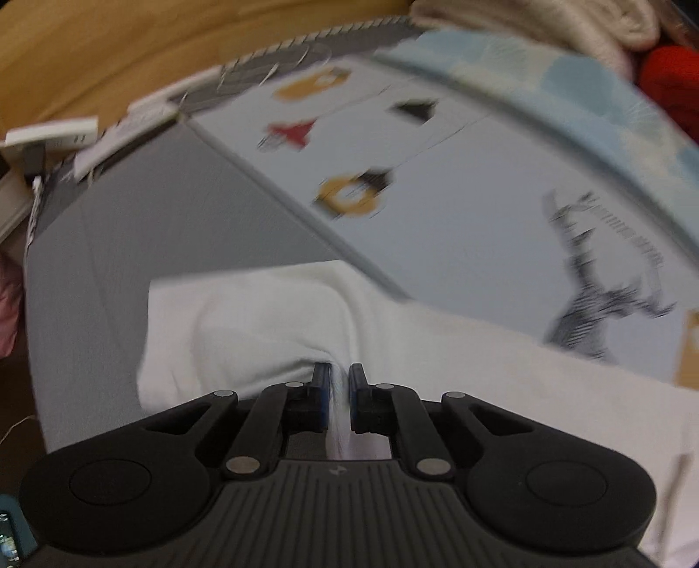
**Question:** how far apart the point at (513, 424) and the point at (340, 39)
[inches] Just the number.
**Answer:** 29

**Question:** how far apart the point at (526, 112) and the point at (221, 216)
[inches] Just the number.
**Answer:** 17

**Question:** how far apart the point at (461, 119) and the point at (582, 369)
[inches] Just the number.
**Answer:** 12

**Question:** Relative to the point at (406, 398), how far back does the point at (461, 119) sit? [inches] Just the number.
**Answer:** 10

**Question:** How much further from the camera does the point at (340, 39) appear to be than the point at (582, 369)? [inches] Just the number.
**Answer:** 14

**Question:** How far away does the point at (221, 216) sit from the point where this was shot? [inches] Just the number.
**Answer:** 11

